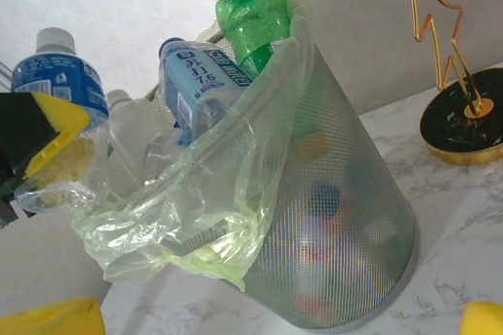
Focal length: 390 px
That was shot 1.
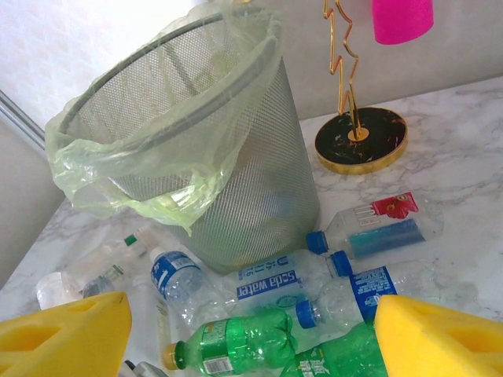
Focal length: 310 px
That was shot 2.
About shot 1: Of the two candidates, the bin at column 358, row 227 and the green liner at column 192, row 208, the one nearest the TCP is the green liner.
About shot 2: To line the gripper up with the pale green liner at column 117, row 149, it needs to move 10.2 centimetres left.
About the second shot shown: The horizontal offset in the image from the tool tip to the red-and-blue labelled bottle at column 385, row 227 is 16.1 centimetres right.
